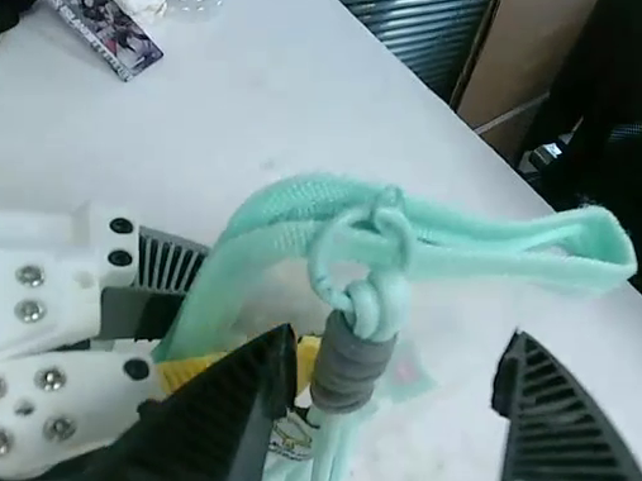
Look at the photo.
Input: For this image, determine the depth of the grey sleeve at column 352, row 362. In cm, please. Return JSON.
Output: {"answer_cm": 13.7}
Input: For this image, determine the depth of the printed booklet at column 94, row 4. In cm, please. Return JSON.
Output: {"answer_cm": 45.9}
Input: For this image, determine the depth of point column 494, row 209. In cm, please. Return JSON.
Output: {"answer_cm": 48.2}
